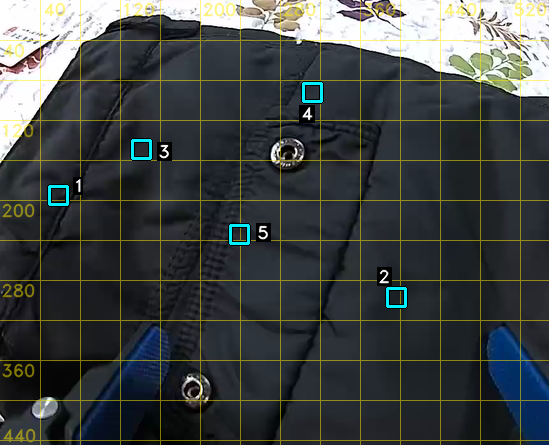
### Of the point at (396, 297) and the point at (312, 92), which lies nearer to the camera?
point at (396, 297)

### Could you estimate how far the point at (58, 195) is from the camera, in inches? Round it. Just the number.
5

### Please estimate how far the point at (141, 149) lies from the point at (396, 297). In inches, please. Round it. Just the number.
4

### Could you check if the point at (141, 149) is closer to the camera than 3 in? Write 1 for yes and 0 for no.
0

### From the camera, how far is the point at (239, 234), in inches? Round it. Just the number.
5

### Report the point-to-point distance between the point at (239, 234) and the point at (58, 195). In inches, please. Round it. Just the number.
3

